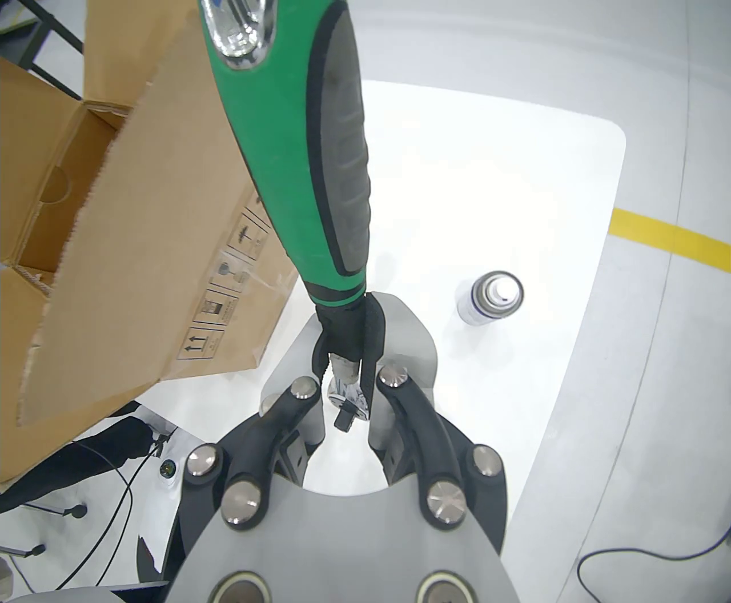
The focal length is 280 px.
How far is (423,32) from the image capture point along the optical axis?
43.58 inches

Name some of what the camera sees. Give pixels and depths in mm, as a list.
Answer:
- small white spray can (489, 296): 243 mm

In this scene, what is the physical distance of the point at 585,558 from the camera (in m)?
0.722

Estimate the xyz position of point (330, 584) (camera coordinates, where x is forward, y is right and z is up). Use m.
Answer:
(0.047, -0.005, -0.050)

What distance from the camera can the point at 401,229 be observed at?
37.2cm

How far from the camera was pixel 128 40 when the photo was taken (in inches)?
10.18

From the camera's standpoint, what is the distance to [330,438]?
1.162 ft

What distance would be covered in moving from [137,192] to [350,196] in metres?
0.156

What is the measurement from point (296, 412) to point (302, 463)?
0.019 m

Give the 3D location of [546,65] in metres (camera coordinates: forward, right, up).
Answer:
(0.952, 0.711, 0.903)

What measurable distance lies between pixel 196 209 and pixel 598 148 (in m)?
0.463

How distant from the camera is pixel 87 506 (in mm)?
1142

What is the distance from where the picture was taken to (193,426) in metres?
0.398

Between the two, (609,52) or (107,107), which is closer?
(107,107)

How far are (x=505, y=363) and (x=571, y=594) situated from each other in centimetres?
97.9

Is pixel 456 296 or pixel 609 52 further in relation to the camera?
pixel 609 52

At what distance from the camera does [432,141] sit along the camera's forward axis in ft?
1.233

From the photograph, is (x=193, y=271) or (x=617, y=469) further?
(x=617, y=469)
